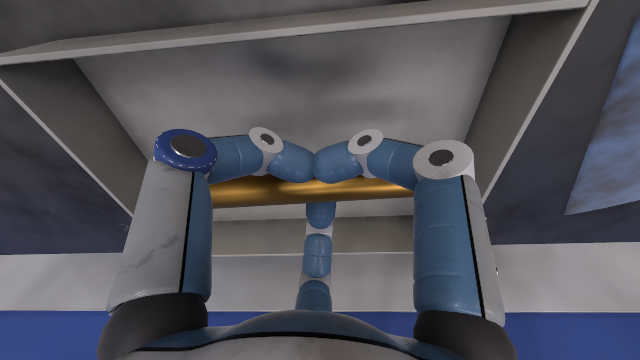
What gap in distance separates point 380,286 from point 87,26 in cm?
57.1

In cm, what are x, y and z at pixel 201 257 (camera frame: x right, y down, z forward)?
(-2.9, 1.9, 5.6)

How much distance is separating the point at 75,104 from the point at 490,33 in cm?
28.3

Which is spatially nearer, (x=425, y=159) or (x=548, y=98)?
(x=425, y=159)

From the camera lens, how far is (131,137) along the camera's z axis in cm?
20.2

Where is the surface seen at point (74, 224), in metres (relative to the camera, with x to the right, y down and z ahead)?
(-0.325, 0.059, 0.301)

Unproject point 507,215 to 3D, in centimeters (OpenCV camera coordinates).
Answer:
(21.5, 4.1, 26.0)

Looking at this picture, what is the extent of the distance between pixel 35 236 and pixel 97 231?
0.338ft

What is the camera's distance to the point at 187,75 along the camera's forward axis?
0.165 m

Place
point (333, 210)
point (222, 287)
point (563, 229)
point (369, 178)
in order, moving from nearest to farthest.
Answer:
point (369, 178) < point (333, 210) < point (563, 229) < point (222, 287)

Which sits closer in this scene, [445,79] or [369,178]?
[369,178]

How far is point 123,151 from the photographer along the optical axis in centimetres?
19.6

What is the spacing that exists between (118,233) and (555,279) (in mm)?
810

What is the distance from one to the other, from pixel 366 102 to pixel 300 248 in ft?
0.519

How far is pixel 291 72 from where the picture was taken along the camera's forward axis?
161 millimetres

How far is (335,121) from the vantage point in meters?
0.185

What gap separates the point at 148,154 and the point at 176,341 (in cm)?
22.8

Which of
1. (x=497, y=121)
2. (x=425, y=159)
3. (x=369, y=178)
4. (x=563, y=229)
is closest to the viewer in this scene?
(x=425, y=159)

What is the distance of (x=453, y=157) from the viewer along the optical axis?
0.234 ft

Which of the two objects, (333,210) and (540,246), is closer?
(333,210)

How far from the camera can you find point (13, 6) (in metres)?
0.144

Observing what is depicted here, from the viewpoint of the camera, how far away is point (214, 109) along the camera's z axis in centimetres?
18.2

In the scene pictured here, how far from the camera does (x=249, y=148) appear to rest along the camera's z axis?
3.57 inches
